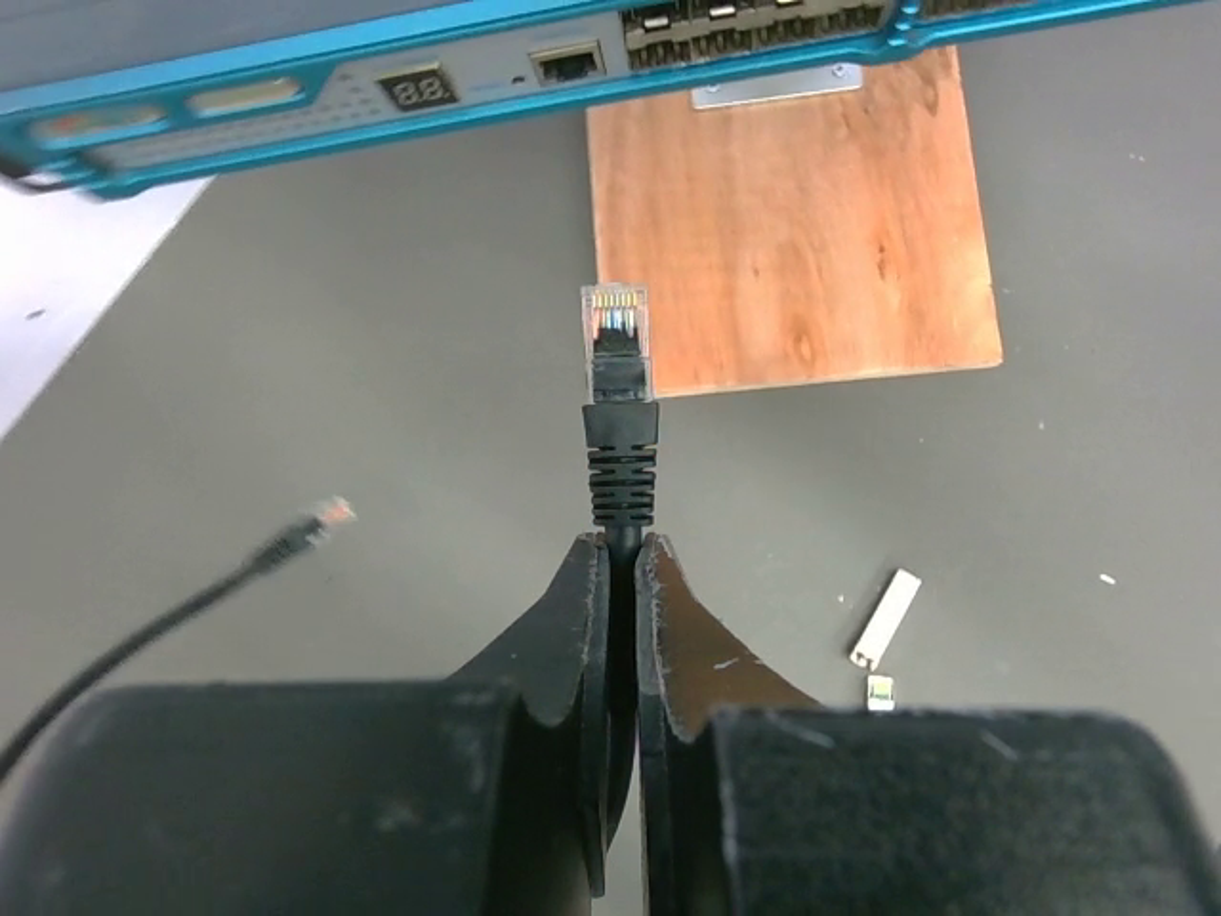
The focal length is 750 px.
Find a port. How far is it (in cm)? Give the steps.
Location: (561, 65)
Edges: (537, 70), (601, 57)
Apparent size = √((601 − 537)² + (70 − 57)²) = 65 px
Actual size ≈ 1.5 cm
Depth = focal length × actual size / apparent size = 750 × 1.5 / 65 = 17.3 cm
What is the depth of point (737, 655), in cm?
8.9
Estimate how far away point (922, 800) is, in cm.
3.1
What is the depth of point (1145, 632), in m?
0.399
